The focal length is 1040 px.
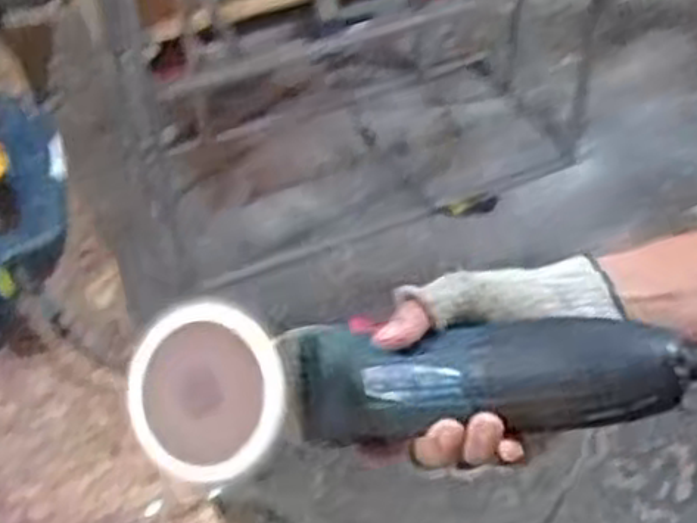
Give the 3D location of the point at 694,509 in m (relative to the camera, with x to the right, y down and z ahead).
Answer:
(0.465, 0.332, 1.411)

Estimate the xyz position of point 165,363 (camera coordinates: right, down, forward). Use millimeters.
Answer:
(-94, 52, 541)

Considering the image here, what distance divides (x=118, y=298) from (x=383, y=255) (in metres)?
0.968

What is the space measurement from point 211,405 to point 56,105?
1516 millimetres

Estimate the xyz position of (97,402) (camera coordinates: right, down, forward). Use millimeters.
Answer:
(-177, 100, 743)

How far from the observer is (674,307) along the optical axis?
1.766 feet

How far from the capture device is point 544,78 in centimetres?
194.1

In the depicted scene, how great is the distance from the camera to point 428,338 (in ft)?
1.777

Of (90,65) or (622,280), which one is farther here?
(90,65)

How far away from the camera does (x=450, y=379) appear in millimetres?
527

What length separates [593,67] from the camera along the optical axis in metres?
1.939

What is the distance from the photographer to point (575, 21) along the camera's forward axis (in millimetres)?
1994

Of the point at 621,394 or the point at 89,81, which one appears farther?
the point at 89,81

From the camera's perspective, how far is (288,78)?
1.940m

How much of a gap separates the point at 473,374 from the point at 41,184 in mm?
453

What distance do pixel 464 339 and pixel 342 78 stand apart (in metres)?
1.481

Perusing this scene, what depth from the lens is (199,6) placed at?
1876 millimetres

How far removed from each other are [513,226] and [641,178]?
245 mm

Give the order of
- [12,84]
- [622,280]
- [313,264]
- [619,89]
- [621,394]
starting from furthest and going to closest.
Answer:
[619,89]
[313,264]
[12,84]
[622,280]
[621,394]

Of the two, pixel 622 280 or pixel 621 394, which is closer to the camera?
pixel 621 394

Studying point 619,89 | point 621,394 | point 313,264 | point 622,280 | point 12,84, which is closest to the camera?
point 621,394

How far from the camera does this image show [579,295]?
0.550 m

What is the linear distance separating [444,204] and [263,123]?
0.383 meters
